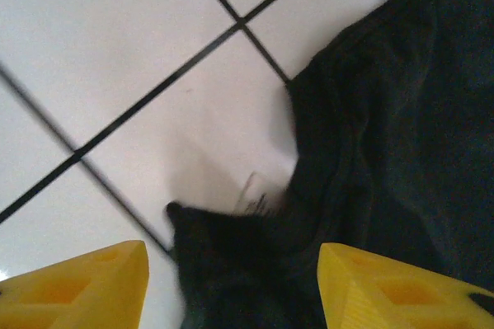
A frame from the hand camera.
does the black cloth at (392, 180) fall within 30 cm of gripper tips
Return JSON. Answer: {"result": true}
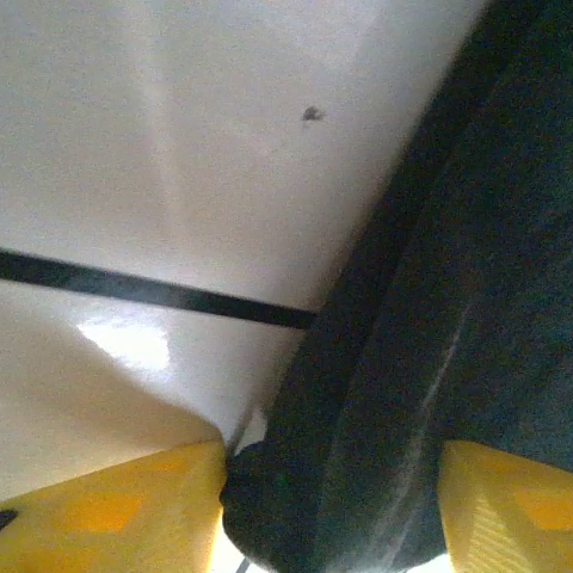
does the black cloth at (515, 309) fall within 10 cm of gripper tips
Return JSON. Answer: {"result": true}
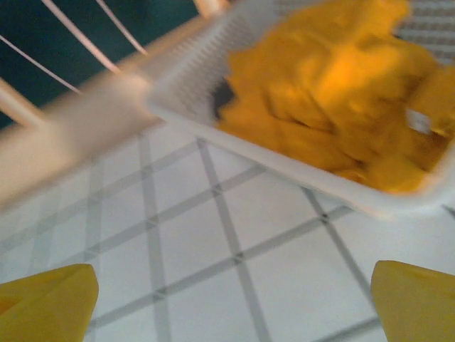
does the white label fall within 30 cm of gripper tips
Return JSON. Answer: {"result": true}
